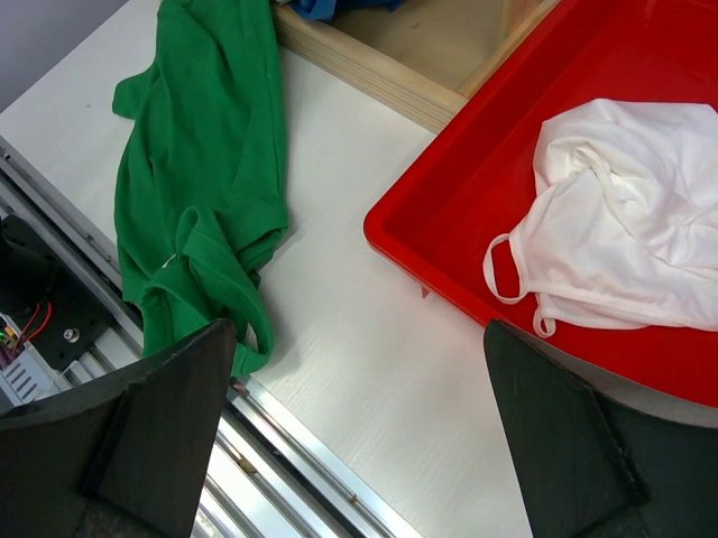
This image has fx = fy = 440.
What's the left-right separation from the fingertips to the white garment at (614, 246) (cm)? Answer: right: 19.5 centimetres
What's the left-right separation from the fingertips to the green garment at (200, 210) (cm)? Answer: left: 13.8 centimetres
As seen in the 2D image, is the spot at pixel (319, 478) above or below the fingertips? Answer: below
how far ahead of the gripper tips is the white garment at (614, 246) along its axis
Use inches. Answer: approx. 5.9 inches
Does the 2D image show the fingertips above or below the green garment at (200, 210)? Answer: below
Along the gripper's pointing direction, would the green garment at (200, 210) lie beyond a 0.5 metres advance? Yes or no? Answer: no
